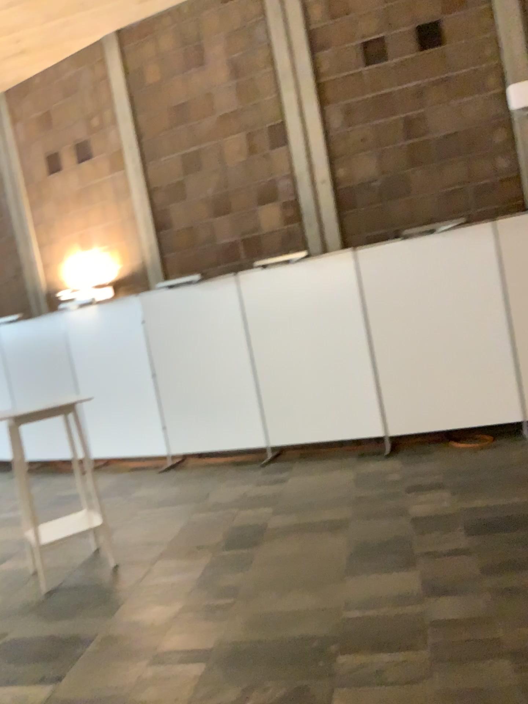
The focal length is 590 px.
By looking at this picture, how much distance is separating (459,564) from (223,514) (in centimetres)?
201

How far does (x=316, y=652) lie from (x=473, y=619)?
0.73 metres

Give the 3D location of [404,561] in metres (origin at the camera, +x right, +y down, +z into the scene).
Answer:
(0.80, 1.22, 3.32)

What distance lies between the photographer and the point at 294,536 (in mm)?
3973

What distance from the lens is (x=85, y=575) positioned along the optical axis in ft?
13.0

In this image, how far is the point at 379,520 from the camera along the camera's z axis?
13.1 feet

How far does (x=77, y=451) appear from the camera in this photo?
4.01m

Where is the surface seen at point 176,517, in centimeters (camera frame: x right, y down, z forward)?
(-70, 138, 474)

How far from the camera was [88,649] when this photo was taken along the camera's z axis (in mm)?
3018

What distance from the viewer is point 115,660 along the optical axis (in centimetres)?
288

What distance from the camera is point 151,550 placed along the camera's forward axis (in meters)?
4.14

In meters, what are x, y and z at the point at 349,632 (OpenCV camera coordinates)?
(0.40, 1.34, 2.75)

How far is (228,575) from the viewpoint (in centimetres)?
357

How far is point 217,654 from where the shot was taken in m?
2.78
